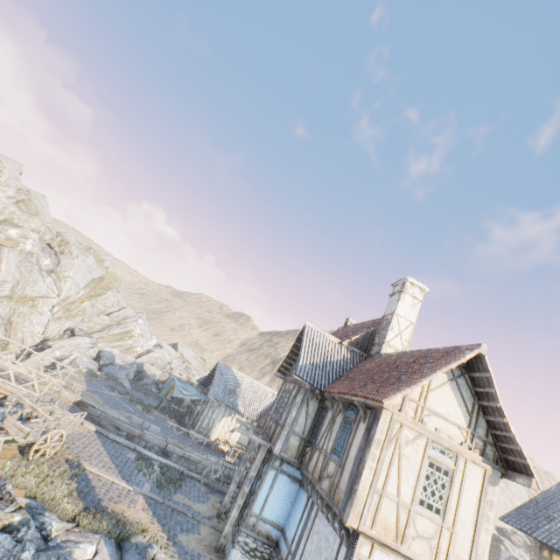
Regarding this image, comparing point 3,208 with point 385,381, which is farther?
point 3,208

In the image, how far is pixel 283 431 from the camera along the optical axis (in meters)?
11.7

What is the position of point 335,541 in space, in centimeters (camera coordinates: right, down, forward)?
(159, 746, 799)

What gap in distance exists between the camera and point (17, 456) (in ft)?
33.0

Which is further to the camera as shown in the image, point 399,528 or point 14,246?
point 14,246

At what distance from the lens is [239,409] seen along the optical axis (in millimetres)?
25484

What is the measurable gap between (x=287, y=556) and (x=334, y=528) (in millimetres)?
3162

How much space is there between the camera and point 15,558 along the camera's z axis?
6.63 meters

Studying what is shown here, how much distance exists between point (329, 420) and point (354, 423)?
6.49 ft

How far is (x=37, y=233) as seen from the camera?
3306 cm

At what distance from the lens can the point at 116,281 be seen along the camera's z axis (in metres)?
45.1

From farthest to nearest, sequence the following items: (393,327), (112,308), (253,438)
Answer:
(112,308), (393,327), (253,438)

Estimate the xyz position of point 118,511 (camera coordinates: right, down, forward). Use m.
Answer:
(-5.55, 7.96, 9.63)

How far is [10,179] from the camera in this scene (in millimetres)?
31062

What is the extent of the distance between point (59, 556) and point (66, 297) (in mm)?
32635

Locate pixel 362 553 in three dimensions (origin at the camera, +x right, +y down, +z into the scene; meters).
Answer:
(2.13, 7.05, 7.22)

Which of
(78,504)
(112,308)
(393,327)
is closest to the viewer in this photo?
(78,504)

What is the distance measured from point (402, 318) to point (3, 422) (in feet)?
57.4

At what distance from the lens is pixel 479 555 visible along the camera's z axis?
7566 millimetres

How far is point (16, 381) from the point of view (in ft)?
51.7

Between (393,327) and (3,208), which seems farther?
(3,208)

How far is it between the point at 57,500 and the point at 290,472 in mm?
8127

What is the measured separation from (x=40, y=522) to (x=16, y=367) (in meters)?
14.2
